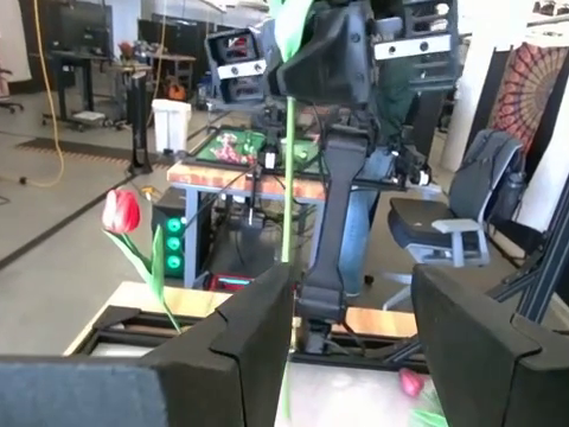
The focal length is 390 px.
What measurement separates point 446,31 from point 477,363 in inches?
9.00

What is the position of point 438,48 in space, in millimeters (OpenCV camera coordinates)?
(97, -104, 234)

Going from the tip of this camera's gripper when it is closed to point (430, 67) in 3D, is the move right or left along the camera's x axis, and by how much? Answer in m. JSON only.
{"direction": "right", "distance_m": 0.075}

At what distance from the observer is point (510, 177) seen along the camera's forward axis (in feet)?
6.318

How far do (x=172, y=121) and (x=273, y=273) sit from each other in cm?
443.8

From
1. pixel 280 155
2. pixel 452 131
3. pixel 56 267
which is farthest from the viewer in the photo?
pixel 452 131

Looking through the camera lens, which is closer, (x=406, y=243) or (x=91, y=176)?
(x=406, y=243)

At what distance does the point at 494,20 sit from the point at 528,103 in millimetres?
1604

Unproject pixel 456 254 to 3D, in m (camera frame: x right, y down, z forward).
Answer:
(0.868, 0.206, 1.851)

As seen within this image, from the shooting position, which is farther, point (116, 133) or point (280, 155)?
point (116, 133)

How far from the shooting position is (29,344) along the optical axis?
1.831m

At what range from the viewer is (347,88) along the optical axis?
24.4cm

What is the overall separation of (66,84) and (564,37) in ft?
18.675

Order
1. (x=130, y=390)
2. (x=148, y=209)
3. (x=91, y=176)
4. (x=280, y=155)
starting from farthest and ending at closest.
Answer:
(x=91, y=176) > (x=148, y=209) > (x=280, y=155) > (x=130, y=390)

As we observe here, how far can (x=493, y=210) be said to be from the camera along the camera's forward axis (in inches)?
78.13

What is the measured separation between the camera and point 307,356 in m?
0.663

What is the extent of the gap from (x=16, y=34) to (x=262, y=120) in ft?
17.708

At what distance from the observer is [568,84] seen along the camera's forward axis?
101.26 inches

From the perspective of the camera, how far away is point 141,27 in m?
5.055

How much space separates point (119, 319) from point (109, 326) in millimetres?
20

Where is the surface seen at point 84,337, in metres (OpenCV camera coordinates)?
(-0.325, 0.203, 0.658)

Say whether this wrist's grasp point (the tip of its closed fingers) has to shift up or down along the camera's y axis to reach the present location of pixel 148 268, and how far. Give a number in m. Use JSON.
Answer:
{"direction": "down", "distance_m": 0.046}

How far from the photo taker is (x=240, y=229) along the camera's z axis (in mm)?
2627

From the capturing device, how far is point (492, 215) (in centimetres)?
198.9

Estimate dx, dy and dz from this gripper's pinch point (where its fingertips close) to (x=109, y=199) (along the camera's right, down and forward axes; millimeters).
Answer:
(-205, -34, 319)

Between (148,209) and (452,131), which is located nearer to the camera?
(148,209)

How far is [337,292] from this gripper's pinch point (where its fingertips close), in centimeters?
52.3
